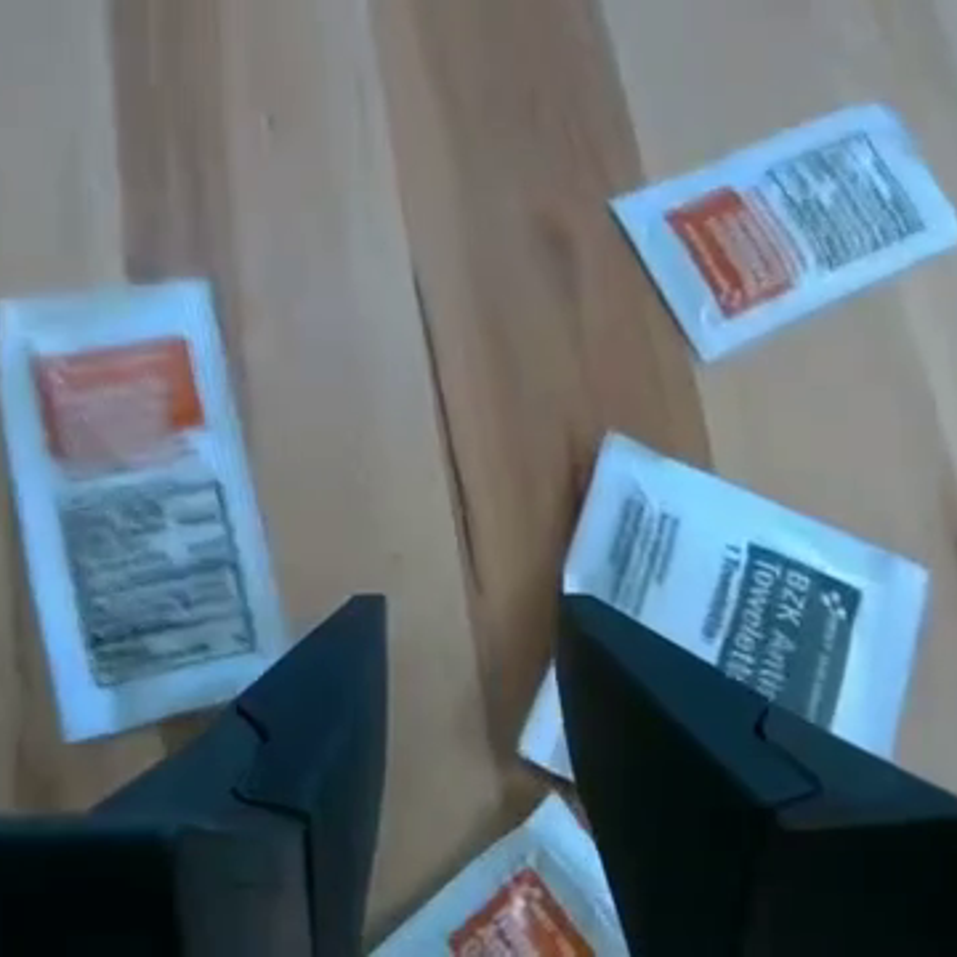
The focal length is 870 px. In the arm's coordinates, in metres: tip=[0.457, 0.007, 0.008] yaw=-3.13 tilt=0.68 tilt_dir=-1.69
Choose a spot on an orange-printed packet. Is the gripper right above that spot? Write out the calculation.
Orange-printed packet: at (134, 506)
Going straight down, the gripper lands at: (461, 642)
Gap right in the picture ≈ -0.046 m
Gap up in the picture ≈ 0.018 m
Picture right, in the arm's axes = (cos(yaw), sin(yaw)) = (cos(-3.13), sin(-3.13)) = (-1.000, -0.012)
Picture up, in the arm's axes = (-sin(yaw), cos(yaw)) = (0.012, -1.000)
Move = gap right * picture right + gap up * picture up = -0.046 * (-1.000, -0.012) + 0.018 * (0.012, -1.000) = (0.046, -0.017) m
Target = tip + move = (0.457, 0.007) + (0.046, -0.017) = (0.503, -0.010) m
Length of the move = sqrt(0.046^2 + (-0.017)^2) = 0.049 m
Lined up (within 0.02 m)? 0.049 >= 0.02, so no
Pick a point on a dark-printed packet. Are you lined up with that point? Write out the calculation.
Dark-printed packet: at (745, 612)
Going straight down, the gripper lands at: (461, 642)
Gap right in the picture ≈ 0.044 m
Gap up in the picture ≈ 0.005 m
Picture right, in the arm's axes = (cos(yaw), sin(yaw)) = (cos(-3.13), sin(-3.13)) = (-1.000, -0.012)
Picture up, in the arm's axes = (-sin(yaw), cos(yaw)) = (0.012, -1.000)
Move = gap right * picture right + gap up * picture up = 0.044 * (-1.000, -0.012) + 0.005 * (0.012, -1.000) = (-0.044, -0.006) m
Target = tip + move = (0.457, 0.007) + (-0.044, -0.006) = (0.413, 0.001) m
Length of the move = sqrt((-0.044)^2 + (-0.006)^2) = 0.044 m
Lined up (within 0.02 m)? 0.044 >= 0.02, so no
